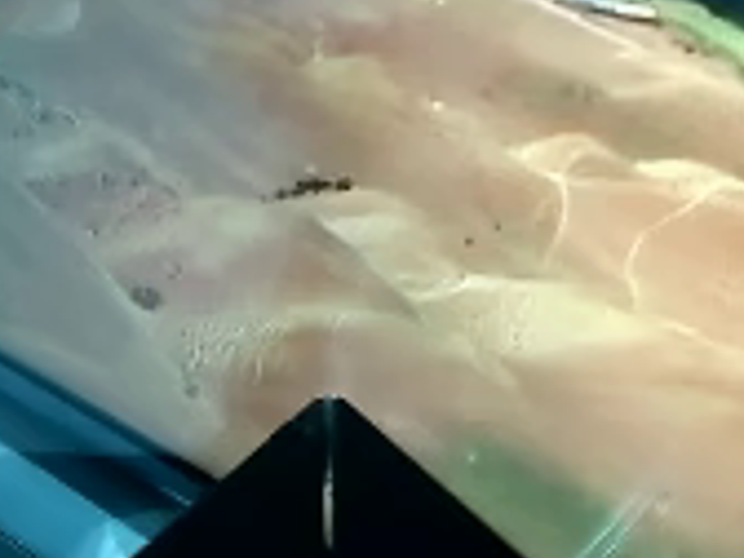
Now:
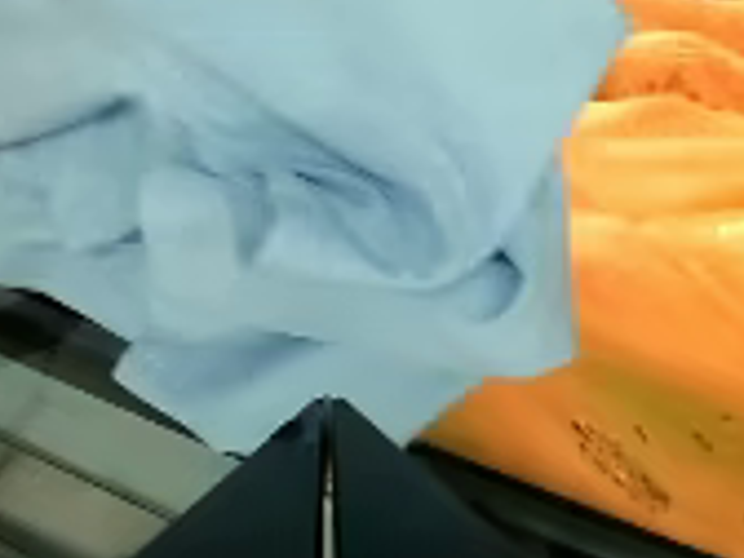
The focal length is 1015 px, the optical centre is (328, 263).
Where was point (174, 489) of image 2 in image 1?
out of view
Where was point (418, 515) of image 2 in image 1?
on the gripper
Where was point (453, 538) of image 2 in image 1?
on the gripper
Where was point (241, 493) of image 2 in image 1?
on the gripper
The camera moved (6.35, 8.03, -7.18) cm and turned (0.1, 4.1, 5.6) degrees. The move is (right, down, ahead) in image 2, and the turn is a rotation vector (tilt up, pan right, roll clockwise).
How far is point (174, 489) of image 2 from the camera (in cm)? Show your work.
Match in image 1: out of view, so can't triangulate
Estimated depth ~ 46.4 cm
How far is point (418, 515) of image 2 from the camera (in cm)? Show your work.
Match in image 1: it moves with the camera, so can't triangulate
Estimated depth ~ 14.4 cm
